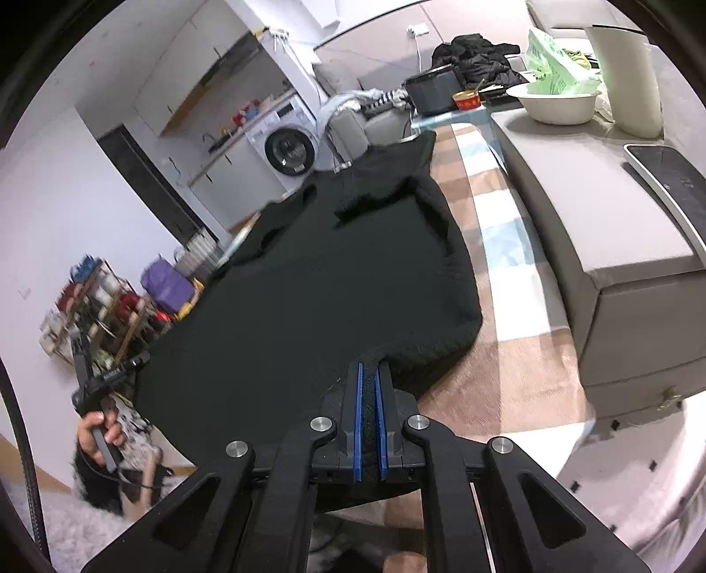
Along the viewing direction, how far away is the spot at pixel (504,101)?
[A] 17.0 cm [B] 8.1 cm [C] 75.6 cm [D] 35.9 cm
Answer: C
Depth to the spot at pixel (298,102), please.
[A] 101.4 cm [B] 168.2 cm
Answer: B
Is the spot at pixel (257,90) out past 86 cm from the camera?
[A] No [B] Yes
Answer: B
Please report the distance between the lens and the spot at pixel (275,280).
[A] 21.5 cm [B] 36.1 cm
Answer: B
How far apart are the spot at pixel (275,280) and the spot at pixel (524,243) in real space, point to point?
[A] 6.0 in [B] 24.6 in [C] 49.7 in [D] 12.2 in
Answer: D
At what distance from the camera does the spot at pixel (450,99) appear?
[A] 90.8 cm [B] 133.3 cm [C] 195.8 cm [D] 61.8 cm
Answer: A
